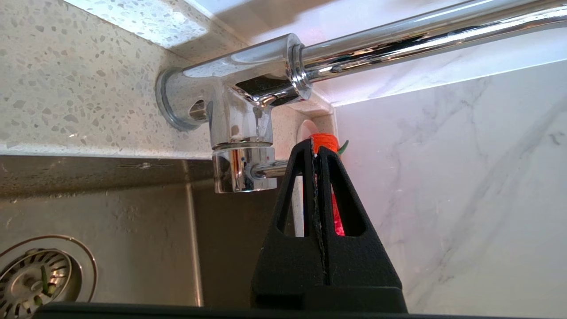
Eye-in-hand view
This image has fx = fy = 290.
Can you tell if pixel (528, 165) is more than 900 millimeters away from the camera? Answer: no
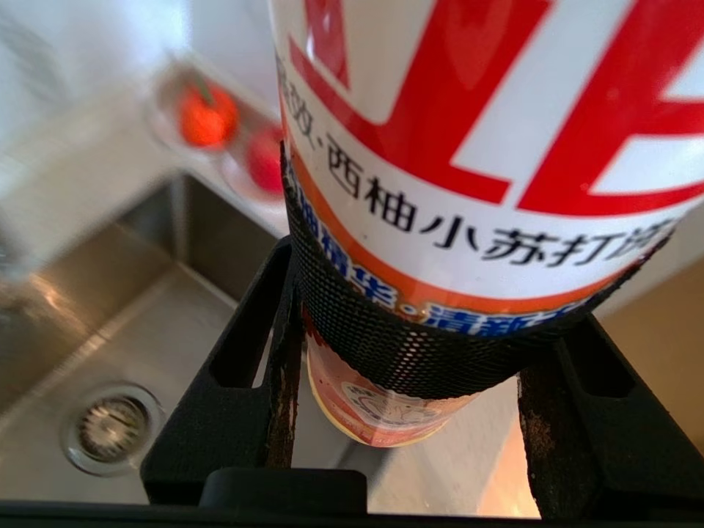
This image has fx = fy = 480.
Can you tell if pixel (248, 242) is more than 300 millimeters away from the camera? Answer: yes
